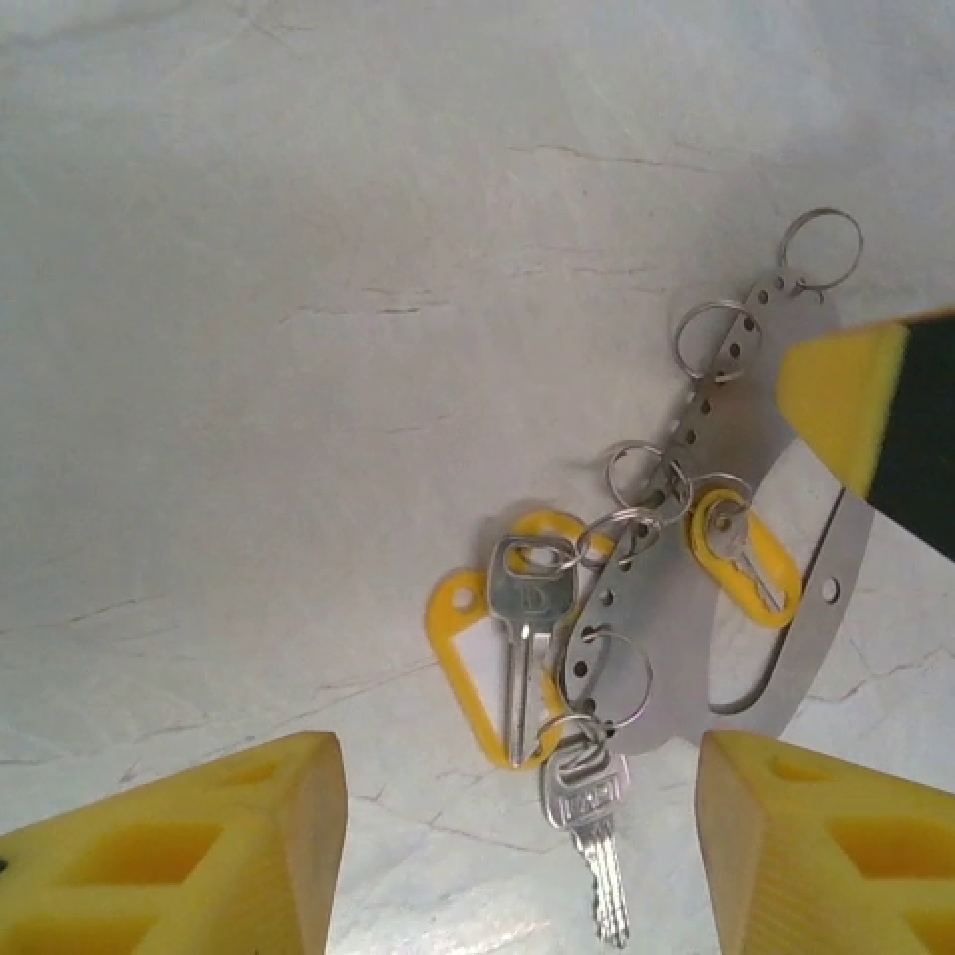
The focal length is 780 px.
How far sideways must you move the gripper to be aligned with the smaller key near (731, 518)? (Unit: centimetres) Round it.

right by 6 centimetres

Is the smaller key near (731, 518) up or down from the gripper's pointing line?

down

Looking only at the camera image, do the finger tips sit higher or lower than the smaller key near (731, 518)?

lower

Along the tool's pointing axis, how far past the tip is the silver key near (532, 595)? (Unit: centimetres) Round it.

9 centimetres

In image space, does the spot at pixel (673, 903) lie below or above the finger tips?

below

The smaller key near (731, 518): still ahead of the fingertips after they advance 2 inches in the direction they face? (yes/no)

yes

